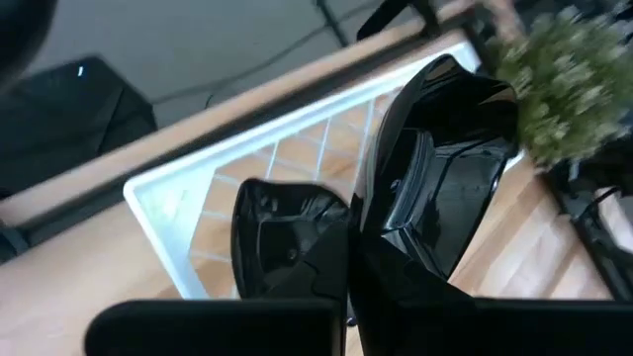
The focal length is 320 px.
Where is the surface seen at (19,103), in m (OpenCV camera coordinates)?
(-0.543, -0.141, 0.576)

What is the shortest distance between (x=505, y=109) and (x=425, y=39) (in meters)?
0.454

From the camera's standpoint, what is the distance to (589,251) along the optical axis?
0.622 m

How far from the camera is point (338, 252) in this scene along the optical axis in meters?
0.079

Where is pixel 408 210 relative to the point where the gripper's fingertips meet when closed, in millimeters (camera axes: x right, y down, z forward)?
(23, -9, 7)

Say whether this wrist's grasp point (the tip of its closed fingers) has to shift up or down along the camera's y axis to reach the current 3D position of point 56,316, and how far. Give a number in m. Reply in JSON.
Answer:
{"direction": "down", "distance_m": 0.099}

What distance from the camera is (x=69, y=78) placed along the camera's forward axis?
61.4 centimetres

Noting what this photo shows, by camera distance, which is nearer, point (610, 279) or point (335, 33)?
point (610, 279)

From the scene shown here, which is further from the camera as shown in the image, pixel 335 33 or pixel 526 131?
pixel 335 33

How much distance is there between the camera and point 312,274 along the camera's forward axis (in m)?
0.067

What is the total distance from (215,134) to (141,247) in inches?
5.38

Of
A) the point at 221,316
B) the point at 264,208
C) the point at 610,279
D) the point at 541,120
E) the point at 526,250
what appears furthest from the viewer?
the point at 610,279

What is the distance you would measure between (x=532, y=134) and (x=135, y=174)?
0.476m

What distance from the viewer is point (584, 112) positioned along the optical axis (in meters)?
0.387

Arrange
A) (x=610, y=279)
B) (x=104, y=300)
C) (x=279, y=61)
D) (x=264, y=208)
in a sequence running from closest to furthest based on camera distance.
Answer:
(x=264, y=208), (x=104, y=300), (x=610, y=279), (x=279, y=61)

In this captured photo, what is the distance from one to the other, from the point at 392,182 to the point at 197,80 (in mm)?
1278

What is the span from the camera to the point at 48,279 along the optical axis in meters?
0.279

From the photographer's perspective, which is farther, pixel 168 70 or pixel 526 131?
pixel 168 70

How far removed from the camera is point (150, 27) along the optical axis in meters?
1.185

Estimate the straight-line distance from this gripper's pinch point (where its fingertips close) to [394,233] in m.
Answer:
0.017

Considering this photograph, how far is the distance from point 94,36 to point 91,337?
4.596 ft

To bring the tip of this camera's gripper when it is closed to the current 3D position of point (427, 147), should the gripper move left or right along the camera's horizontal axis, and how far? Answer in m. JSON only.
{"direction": "right", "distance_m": 0.030}

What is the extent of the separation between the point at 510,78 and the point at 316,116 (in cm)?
31.7

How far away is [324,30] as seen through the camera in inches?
59.87

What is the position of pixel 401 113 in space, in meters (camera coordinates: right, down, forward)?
(0.029, -0.024, 0.114)

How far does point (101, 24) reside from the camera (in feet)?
3.653

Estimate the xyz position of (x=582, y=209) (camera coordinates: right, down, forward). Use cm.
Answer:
(49.9, 5.3, 60.0)
